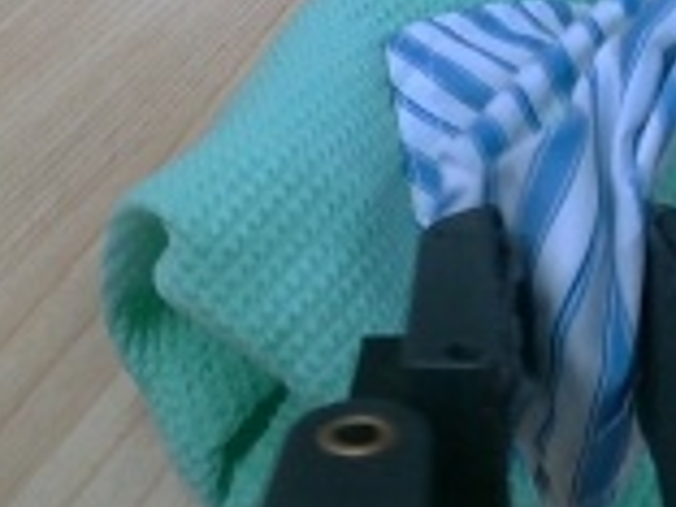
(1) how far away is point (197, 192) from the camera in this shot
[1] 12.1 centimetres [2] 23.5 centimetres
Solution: [1]
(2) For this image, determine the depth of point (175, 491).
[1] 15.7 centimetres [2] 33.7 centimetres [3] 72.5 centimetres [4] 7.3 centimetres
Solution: [1]
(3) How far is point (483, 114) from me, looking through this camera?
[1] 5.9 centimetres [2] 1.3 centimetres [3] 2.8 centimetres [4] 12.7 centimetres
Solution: [4]
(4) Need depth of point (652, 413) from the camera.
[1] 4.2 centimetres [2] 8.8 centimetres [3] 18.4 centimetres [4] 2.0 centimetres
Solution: [2]
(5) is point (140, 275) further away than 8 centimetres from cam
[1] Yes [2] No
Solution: [1]
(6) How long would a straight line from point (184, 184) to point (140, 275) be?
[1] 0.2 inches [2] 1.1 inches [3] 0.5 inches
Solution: [2]
